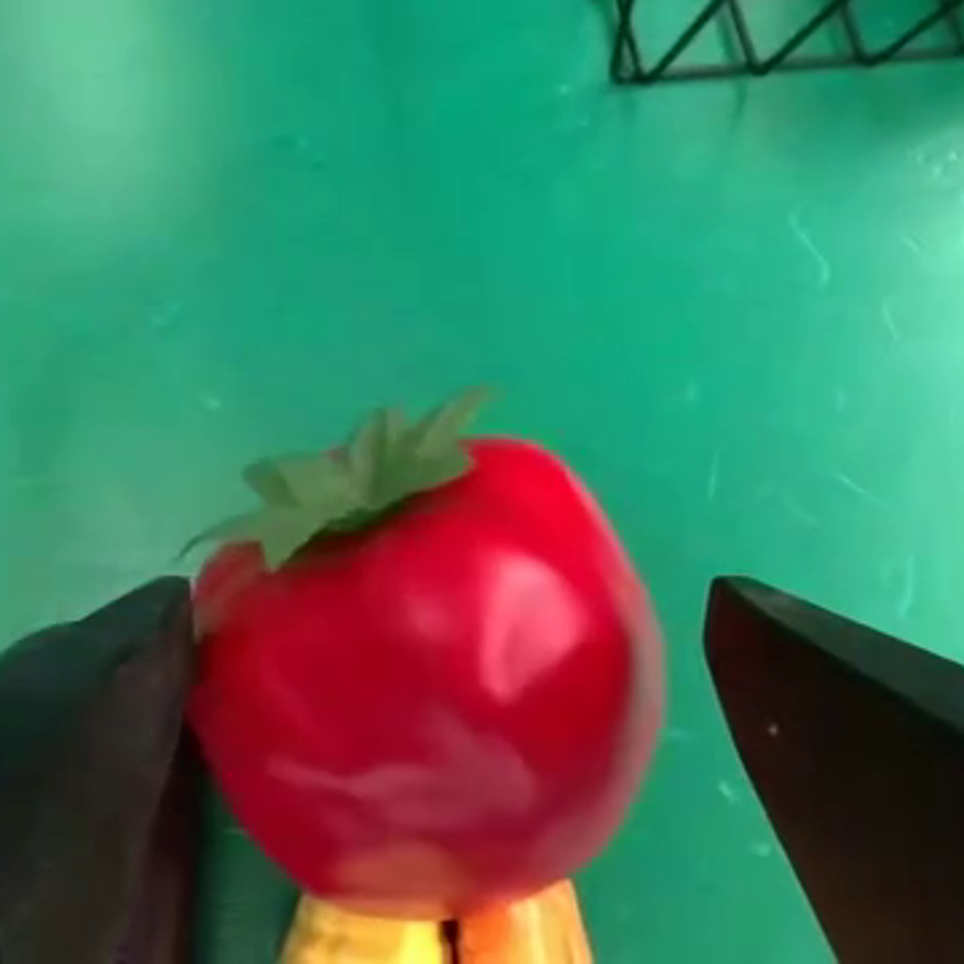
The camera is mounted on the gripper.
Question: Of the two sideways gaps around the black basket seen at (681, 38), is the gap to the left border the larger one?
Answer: yes

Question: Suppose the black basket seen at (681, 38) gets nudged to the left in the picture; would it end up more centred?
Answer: yes

